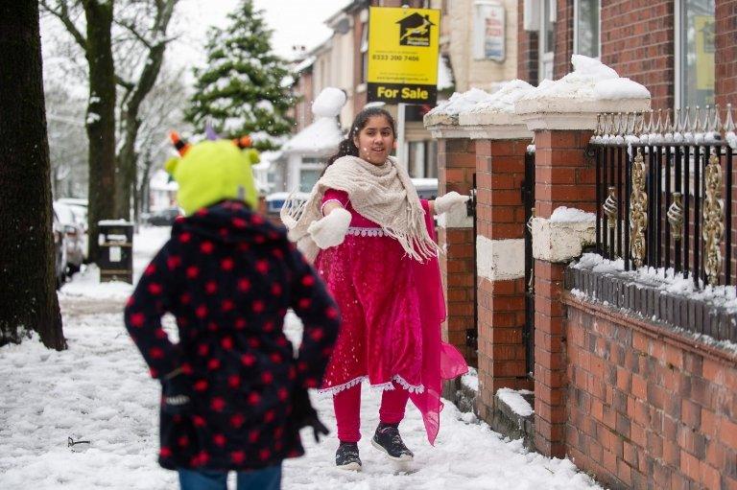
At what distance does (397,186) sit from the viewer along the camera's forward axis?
21.6ft

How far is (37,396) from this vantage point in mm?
8367

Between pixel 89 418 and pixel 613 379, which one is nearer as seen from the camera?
pixel 613 379

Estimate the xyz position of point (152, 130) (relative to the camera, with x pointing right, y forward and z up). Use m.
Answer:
(-11.79, 66.25, 6.22)

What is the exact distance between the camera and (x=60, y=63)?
3347cm

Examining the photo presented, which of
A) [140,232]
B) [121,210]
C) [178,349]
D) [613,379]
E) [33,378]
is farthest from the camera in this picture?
[140,232]

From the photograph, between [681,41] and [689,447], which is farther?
[681,41]

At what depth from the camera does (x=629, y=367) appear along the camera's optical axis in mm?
5227

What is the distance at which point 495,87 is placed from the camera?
2067cm

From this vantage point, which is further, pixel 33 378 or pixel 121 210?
pixel 121 210

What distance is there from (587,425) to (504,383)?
1476 millimetres

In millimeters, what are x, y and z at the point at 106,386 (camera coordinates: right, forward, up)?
(-1912, 8891, -1039)

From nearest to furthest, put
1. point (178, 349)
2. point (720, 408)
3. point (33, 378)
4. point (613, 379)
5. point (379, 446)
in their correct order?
point (178, 349) < point (720, 408) < point (613, 379) < point (379, 446) < point (33, 378)

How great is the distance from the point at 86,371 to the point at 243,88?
4566cm

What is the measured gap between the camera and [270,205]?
123 feet

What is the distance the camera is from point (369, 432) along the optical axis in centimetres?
738

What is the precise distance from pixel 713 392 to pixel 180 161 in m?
2.06

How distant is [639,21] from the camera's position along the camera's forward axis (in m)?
11.3

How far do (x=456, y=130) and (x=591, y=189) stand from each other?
2183mm

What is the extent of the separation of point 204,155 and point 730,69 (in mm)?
6751

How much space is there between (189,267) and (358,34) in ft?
115

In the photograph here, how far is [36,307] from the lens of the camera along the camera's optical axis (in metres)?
10.2

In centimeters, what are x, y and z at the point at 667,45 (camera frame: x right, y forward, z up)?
(264, 1075, 176)
